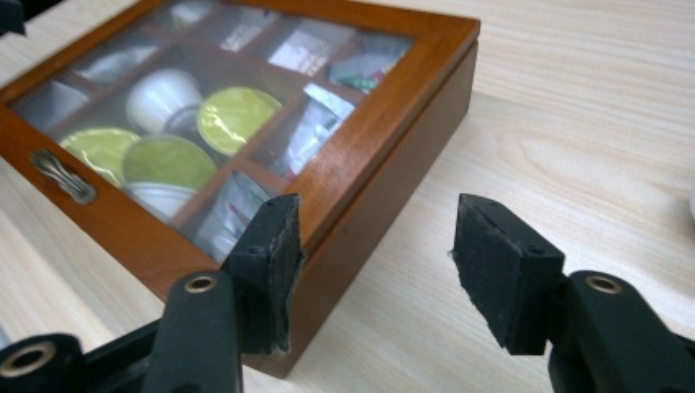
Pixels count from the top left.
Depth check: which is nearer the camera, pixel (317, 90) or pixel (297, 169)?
pixel (297, 169)
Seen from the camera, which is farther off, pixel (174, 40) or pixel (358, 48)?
pixel (174, 40)
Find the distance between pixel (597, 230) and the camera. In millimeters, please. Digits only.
177
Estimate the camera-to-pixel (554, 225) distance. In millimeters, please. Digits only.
182
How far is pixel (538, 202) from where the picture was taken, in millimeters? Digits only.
191
